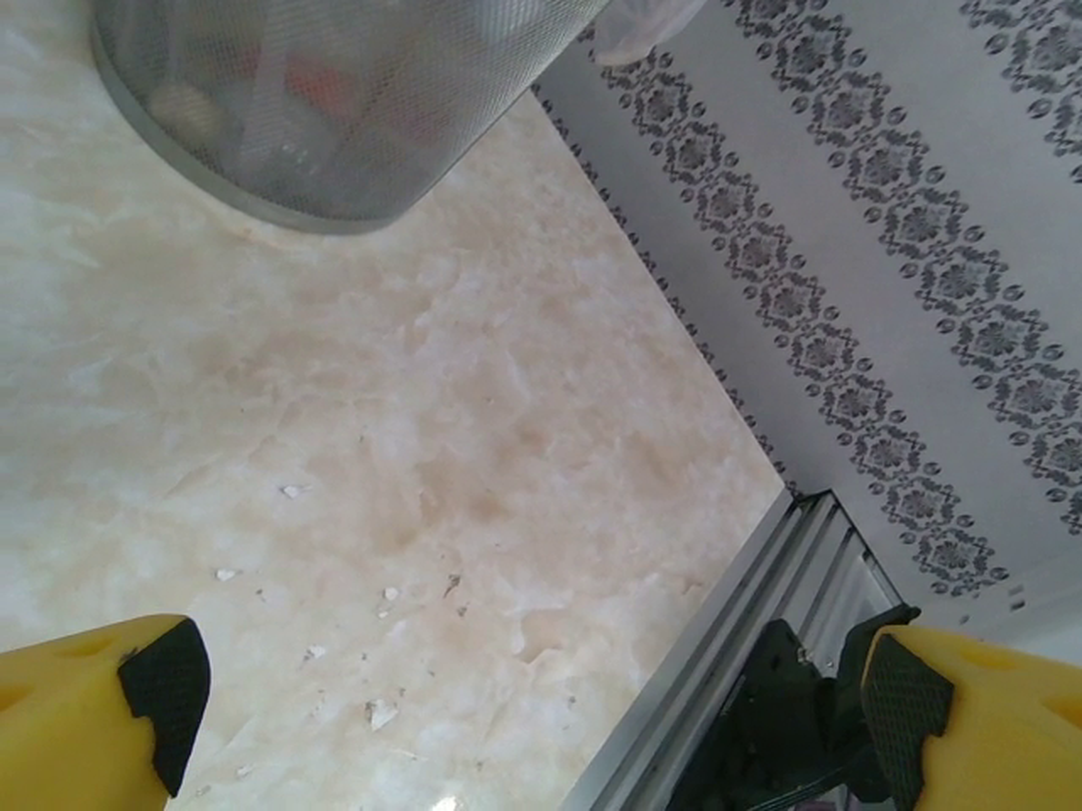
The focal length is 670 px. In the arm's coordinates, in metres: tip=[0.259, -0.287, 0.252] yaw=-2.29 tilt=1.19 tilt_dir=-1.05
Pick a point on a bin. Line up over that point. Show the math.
Bin: pixel (338, 119)
Going straight down, the gripper lands at: (135, 784)
Error right in the picture: about -0.020 m, ignoring height (the point only appears right of the landing spot because of the viewpoint)
Error up in the picture: about 0.281 m
Picture right, in the arm's axes = (cos(yaw), sin(yaw)) = (cos(-2.29), sin(-2.29)) = (-0.659, -0.752)
Picture up, in the arm's axes = (-sin(yaw), cos(yaw)) = (0.752, -0.659)
Move = error right * picture right + error up * picture up = -0.020 * (-0.659, -0.752) + 0.281 * (0.752, -0.659) = (0.224, -0.170) m
Target = tip + move = (0.259, -0.287) + (0.224, -0.170) = (0.483, -0.457) m
Length of the move = sqrt(0.224^2 + (-0.170)^2) = 0.281 m
Lined up to begin with (within 0.02 m)? 0.281 >= 0.02, so no
